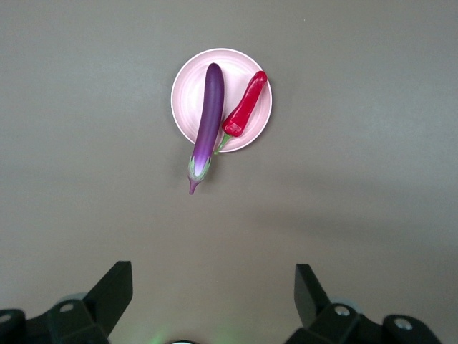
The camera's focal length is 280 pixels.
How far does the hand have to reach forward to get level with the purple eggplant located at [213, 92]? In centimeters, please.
37.1 cm

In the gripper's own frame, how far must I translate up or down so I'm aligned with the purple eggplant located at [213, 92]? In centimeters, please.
18.4 cm up

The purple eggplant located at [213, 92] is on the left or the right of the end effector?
Left

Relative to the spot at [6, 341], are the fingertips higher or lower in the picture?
Higher

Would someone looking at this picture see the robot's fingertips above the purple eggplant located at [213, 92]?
No

